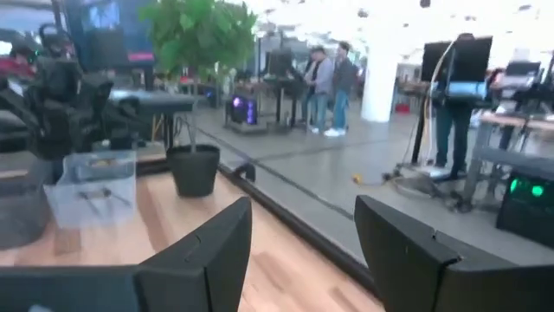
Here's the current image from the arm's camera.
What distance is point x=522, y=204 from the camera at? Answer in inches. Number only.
82.0

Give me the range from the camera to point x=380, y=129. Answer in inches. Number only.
182.1

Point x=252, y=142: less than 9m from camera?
Yes.

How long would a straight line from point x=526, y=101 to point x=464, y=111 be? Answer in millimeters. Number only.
500

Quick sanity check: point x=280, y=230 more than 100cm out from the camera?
No.

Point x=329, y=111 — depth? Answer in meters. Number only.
4.448

